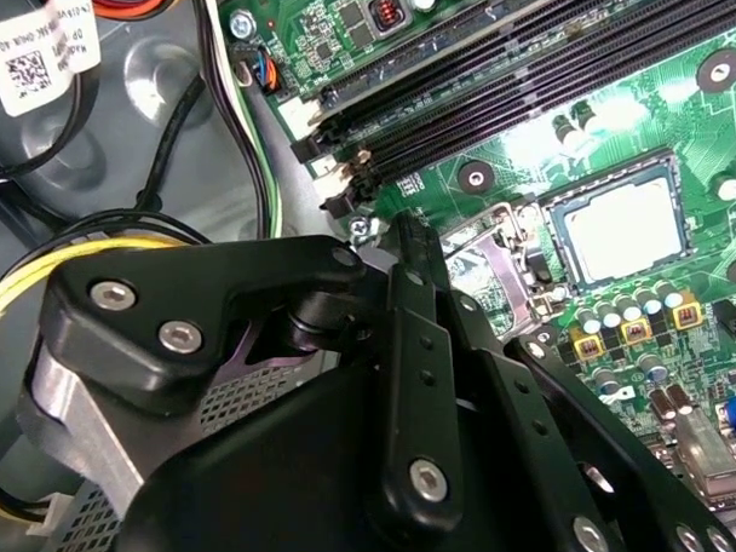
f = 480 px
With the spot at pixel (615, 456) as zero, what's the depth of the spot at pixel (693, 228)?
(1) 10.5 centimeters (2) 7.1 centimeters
2
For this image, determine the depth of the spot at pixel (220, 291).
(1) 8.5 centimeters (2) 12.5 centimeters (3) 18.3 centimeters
1
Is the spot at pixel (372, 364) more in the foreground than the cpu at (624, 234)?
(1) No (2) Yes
2
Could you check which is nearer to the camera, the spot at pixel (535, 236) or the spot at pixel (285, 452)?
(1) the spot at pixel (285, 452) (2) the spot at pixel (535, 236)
1
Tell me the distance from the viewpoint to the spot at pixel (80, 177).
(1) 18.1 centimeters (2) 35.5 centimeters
1
